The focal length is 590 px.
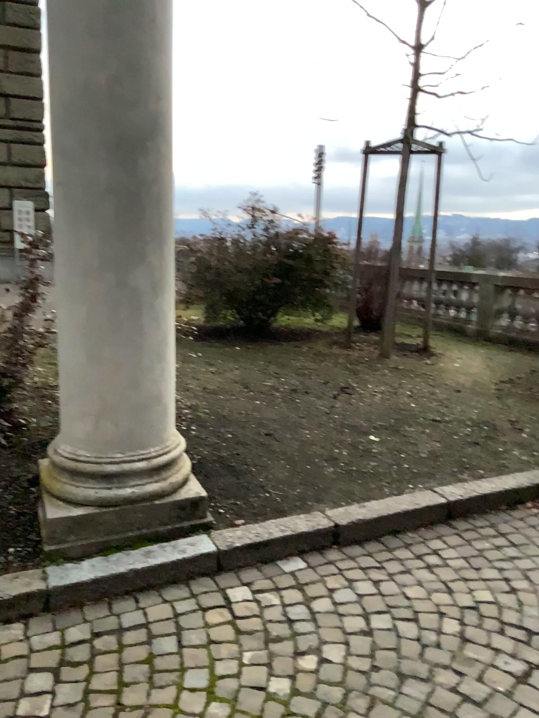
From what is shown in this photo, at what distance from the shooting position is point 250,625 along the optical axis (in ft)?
7.40

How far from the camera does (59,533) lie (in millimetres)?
2535

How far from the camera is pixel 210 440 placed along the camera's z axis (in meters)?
3.75

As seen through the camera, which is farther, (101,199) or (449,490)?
(449,490)

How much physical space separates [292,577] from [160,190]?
178 centimetres

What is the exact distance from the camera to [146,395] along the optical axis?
8.91ft

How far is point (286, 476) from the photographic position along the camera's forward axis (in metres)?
3.35

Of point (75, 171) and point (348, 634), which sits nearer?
point (348, 634)

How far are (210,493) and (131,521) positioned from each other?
0.56 meters

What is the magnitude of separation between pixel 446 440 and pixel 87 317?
2.57 m

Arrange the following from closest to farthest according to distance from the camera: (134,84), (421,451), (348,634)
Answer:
(348,634)
(134,84)
(421,451)

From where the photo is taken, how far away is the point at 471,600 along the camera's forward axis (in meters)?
2.45

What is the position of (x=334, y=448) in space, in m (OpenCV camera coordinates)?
(0.42, 0.62, 3.76)

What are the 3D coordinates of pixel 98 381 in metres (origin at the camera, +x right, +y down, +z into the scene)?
(-0.75, 0.13, 2.60)

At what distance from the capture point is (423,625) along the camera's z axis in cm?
228

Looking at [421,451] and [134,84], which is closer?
[134,84]

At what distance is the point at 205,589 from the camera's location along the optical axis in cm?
247

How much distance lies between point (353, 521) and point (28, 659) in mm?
1538

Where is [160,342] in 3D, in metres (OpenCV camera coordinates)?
(-0.50, -0.04, 2.74)

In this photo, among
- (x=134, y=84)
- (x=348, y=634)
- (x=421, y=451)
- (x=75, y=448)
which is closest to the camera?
(x=348, y=634)

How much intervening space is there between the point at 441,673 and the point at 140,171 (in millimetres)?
2225

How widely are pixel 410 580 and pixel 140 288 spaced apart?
5.68ft

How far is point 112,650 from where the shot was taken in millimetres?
2109
